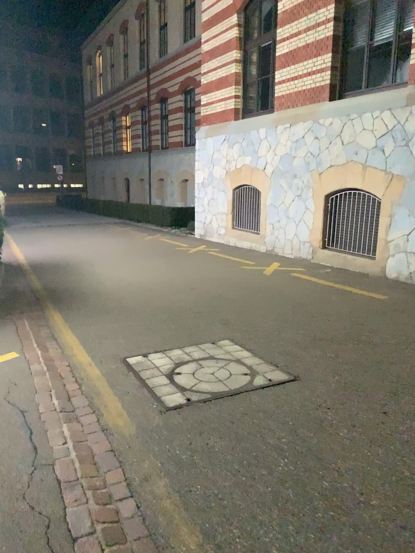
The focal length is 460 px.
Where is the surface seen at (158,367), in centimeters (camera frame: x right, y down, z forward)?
(-40, 80, 382)

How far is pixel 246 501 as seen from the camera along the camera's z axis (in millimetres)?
2234

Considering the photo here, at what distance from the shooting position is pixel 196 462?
254cm

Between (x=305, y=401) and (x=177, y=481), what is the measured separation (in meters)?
1.19

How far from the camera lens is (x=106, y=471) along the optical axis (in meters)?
2.44

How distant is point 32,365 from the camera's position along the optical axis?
385cm

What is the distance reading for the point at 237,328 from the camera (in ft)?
15.6

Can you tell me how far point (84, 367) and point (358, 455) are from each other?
229 cm

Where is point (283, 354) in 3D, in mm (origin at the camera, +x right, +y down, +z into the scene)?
(675, 740, 4074)

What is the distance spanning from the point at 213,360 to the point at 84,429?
4.53 feet

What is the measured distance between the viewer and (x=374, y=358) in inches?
156

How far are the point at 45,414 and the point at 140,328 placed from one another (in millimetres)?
1835

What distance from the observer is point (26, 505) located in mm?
2176

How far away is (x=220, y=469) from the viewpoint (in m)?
2.48

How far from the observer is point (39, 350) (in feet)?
13.8

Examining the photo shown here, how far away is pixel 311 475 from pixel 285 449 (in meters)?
0.26

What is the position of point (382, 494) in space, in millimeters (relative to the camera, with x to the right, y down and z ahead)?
(860, 1097, 2260)
